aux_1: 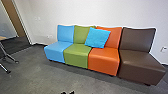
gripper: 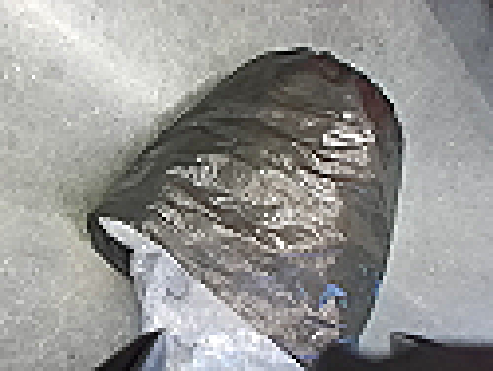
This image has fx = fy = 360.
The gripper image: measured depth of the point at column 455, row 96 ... 81 centimetres
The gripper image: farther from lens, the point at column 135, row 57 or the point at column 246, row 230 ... the point at column 135, row 57
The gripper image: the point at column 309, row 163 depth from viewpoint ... 33 centimetres
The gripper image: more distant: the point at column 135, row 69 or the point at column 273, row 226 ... the point at column 135, row 69
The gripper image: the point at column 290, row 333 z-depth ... 31 centimetres
